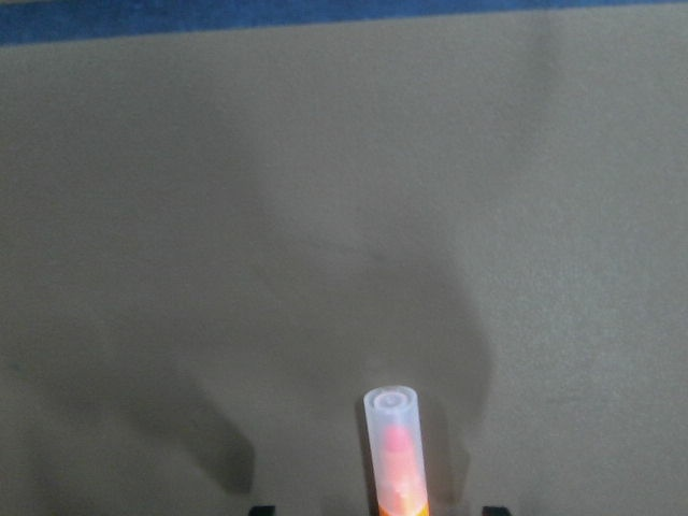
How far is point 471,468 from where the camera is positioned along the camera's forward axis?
0.531 ft

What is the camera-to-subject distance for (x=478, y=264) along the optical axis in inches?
5.71

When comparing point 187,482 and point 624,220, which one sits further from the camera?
point 187,482

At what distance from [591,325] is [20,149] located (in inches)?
6.80

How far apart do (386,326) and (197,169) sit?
7.1cm

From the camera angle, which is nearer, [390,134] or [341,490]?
[390,134]

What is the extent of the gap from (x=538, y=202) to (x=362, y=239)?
50mm

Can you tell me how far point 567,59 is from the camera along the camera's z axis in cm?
13.0

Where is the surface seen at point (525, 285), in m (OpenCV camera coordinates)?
(0.053, 0.007, 0.146)

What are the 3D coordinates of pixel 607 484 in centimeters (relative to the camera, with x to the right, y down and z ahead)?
(8.5, 7.3, 16.2)

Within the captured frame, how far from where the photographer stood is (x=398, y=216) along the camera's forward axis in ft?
0.467

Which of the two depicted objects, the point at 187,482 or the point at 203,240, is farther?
the point at 187,482

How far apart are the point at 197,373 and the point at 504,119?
0.385ft

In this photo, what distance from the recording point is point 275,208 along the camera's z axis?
0.469ft

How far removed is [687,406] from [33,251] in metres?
0.204

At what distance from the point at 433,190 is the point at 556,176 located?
0.034m

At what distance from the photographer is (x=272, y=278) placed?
0.486 ft

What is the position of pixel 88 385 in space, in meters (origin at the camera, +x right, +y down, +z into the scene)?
(-0.081, 0.040, 0.159)

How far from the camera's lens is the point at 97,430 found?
16.3cm

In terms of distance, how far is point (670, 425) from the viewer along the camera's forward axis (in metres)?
0.156

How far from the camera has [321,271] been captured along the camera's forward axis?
147 millimetres
